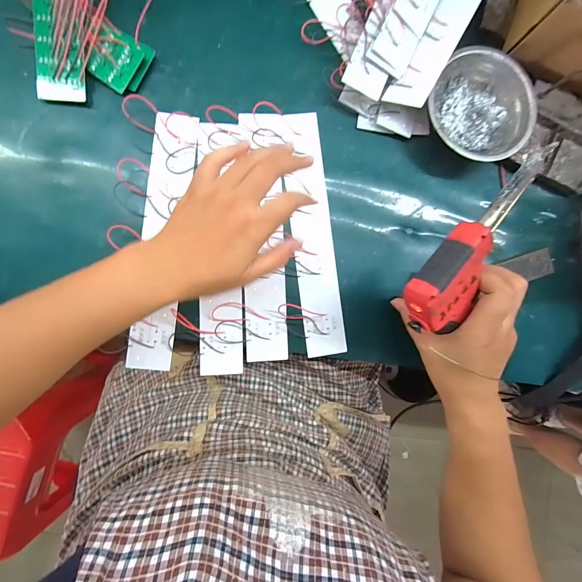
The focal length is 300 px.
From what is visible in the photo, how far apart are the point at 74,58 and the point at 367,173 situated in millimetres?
333

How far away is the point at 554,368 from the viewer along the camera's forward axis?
383 millimetres

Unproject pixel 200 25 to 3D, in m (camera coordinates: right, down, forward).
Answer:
(-0.102, -0.298, 0.338)

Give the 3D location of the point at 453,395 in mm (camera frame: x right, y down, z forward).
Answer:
(157, 101, 296)

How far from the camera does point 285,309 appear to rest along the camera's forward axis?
34.5 cm

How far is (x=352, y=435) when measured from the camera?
15.77 inches

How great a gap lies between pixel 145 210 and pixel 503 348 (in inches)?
15.05

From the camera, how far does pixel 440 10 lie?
13.63 inches

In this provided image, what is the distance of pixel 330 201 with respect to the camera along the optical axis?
1.159 ft

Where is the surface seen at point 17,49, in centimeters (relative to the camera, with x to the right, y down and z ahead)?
(-28.3, -24.9, 30.9)

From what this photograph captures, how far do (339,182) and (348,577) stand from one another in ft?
1.138

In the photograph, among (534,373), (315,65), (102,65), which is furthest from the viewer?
(534,373)

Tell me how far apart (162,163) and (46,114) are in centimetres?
12.5

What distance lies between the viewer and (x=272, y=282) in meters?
0.345

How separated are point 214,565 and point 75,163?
37.6cm

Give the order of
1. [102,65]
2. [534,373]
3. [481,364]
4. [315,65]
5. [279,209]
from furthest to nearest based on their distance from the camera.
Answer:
[534,373] > [315,65] > [102,65] > [481,364] > [279,209]

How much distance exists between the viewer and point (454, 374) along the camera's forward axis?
288 millimetres

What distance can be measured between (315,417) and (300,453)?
64 mm

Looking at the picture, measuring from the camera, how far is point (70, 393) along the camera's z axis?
2.065ft

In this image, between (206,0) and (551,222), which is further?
(551,222)

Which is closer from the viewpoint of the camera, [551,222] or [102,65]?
[102,65]

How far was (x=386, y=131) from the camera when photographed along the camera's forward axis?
35.6cm

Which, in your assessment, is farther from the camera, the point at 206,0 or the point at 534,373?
the point at 534,373
